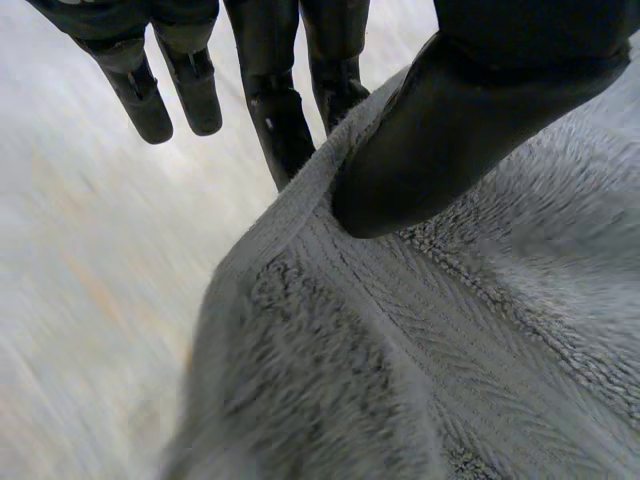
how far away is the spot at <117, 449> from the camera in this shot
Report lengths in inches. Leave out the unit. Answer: 18.5
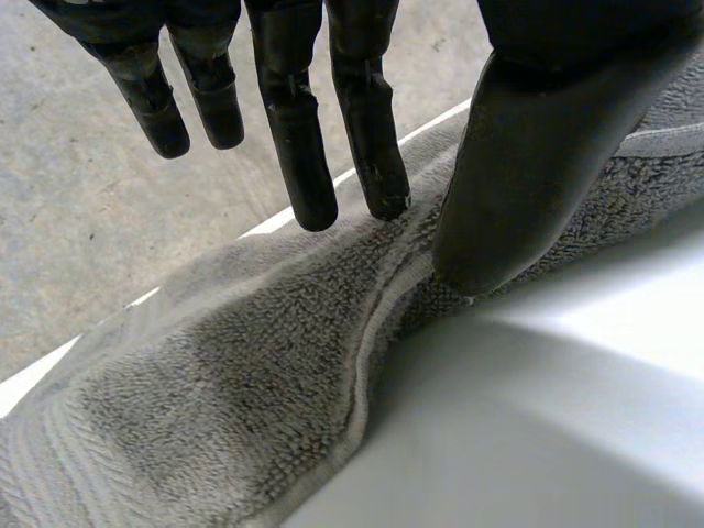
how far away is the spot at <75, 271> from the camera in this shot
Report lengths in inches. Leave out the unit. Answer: 21.7
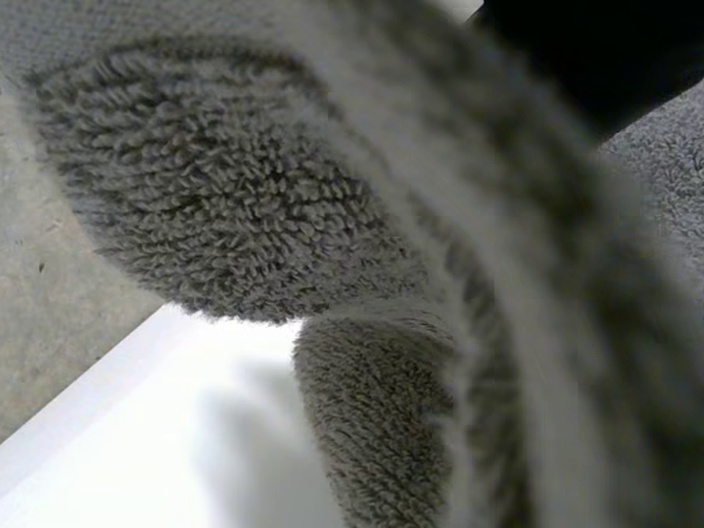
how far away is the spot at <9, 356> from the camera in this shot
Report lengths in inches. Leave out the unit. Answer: 17.3
